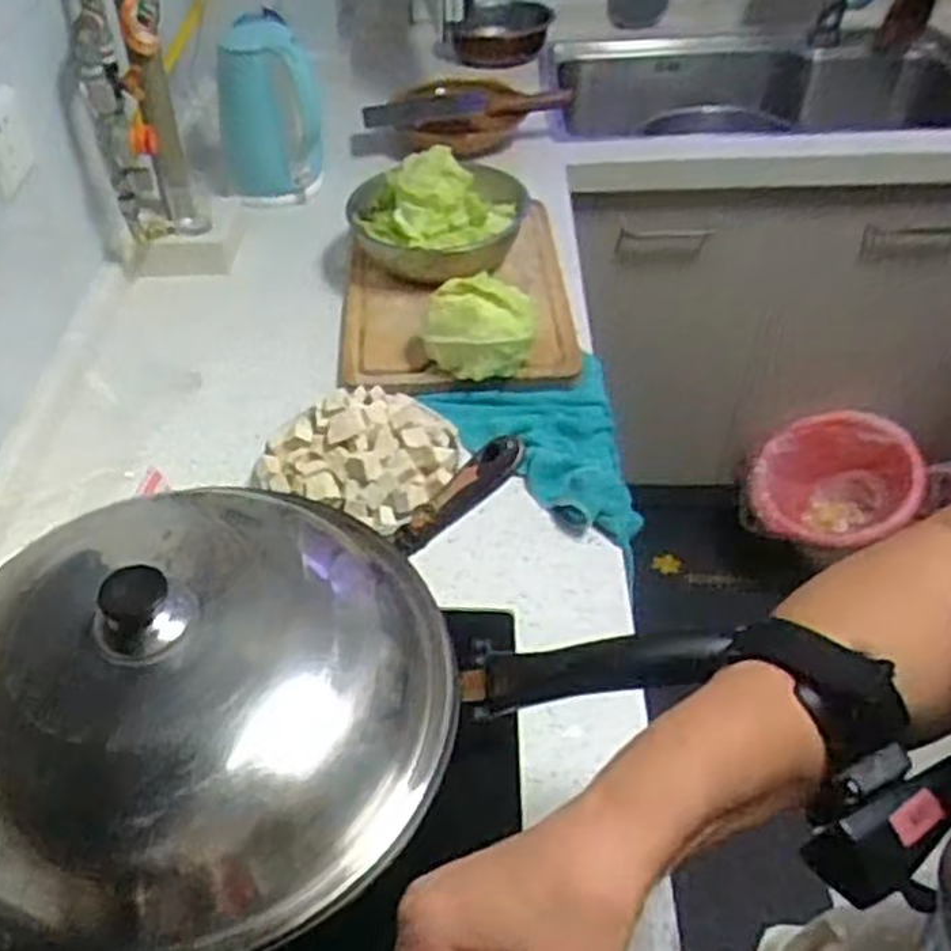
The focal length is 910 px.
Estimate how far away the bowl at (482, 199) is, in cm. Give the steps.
Opposite edges: (345, 206), (528, 206)
Actual size ~ 21.8 cm
Apparent size = 528 - 345 = 183 px
Depth = focal length * actual size / apparent size = 910 * 21.8 / 183 = 108.4 cm
